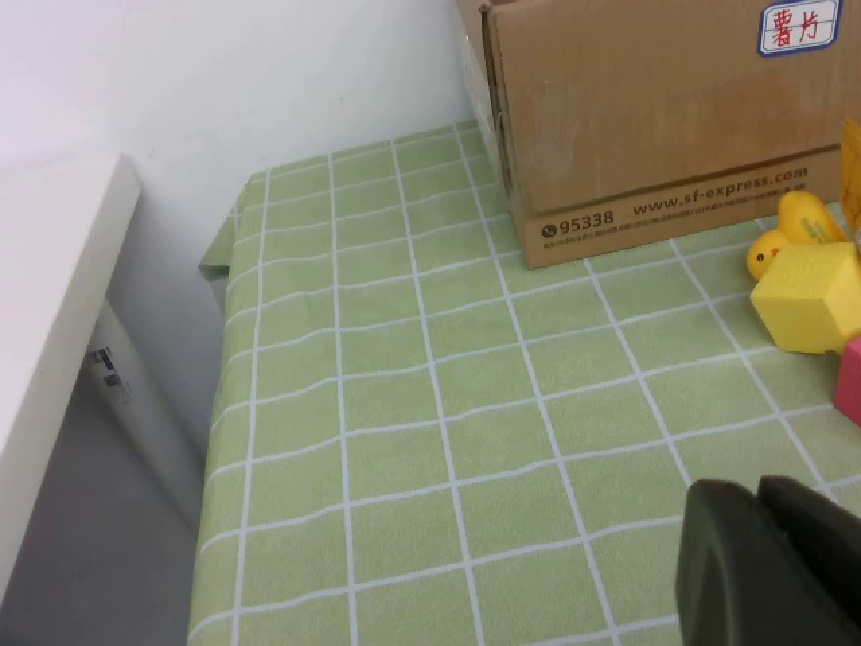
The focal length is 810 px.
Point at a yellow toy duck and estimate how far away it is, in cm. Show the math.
Location: (805, 222)
Opposite edges: (751, 246), (828, 211)
Size in pixels = sqrt((828 - 751)^2 + (246 - 211)^2) = 85 px
True size: about 4.1 cm
Depth = focal length * true size / size in pixels = 810 * 4.1 / 85 = 39.1 cm
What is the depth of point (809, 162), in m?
0.444
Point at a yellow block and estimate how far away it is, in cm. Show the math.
Location: (805, 299)
Opposite edges: (805, 245), (805, 351)
Size in pixels = 351 - 245 = 106 px
True size: about 5.0 cm
Depth = focal length * true size / size in pixels = 810 * 5.0 / 106 = 38.2 cm
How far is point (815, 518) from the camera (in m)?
0.097
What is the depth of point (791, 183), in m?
0.453
